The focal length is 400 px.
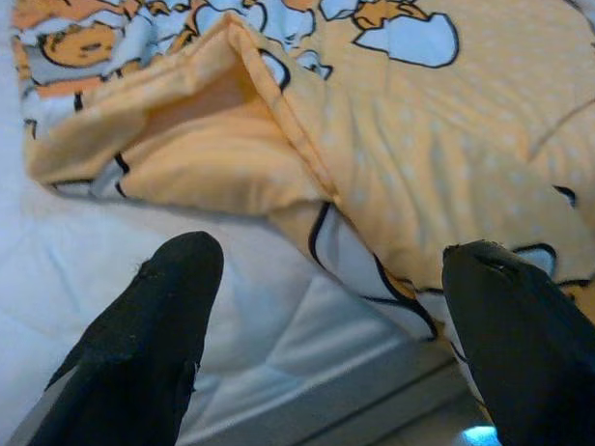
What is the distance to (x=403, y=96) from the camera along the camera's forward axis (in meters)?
0.39

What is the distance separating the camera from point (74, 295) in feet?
0.98

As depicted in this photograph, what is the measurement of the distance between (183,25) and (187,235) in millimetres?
526

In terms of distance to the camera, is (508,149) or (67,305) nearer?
(67,305)

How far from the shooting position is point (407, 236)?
26.8 cm

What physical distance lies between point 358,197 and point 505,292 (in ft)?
0.63

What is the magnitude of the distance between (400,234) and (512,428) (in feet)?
0.66

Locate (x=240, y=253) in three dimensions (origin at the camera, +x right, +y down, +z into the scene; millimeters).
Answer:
(-44, 24, 311)

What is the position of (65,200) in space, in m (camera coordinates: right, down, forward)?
(-0.200, -0.019, 0.343)

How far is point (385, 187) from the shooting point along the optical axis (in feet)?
0.88

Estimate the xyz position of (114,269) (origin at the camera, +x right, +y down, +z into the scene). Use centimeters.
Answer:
(-14.2, 3.7, 30.8)

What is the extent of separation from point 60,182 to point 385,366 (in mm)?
353

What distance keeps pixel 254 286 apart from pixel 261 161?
96 millimetres

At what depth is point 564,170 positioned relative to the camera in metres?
0.35

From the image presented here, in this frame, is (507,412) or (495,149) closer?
(507,412)

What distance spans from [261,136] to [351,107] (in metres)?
0.07

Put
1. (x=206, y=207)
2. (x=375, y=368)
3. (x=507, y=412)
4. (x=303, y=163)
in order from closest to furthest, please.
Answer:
1. (x=507, y=412)
2. (x=303, y=163)
3. (x=206, y=207)
4. (x=375, y=368)

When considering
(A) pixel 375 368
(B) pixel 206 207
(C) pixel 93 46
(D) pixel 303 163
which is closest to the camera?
(D) pixel 303 163

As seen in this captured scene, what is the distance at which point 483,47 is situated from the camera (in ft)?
1.46

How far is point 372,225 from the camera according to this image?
0.880 feet

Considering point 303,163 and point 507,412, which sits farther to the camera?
point 303,163

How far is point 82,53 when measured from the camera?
51.8 centimetres

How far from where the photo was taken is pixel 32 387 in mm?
278
